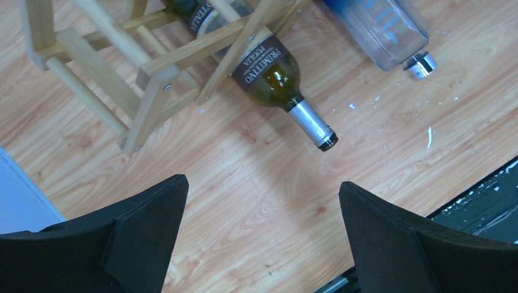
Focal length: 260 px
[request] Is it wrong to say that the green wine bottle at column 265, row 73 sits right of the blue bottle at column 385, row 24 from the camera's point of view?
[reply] yes
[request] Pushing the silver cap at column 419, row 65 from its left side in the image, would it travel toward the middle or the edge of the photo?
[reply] the edge
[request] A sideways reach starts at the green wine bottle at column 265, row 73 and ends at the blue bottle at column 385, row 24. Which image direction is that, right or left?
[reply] right
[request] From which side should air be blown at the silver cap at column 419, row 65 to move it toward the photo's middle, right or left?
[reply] right
